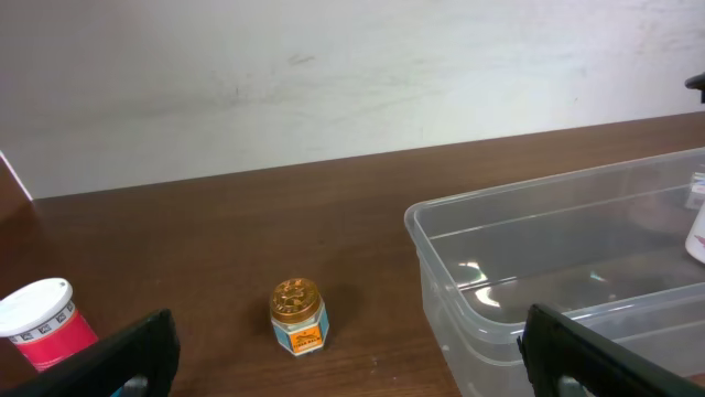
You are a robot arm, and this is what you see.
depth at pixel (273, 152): 62 centimeters
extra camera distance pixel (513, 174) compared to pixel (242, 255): 9 centimeters
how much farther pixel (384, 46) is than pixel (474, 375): 34 centimeters
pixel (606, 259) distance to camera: 34 centimeters
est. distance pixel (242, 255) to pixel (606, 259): 38 centimeters
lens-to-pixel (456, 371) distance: 25 centimeters
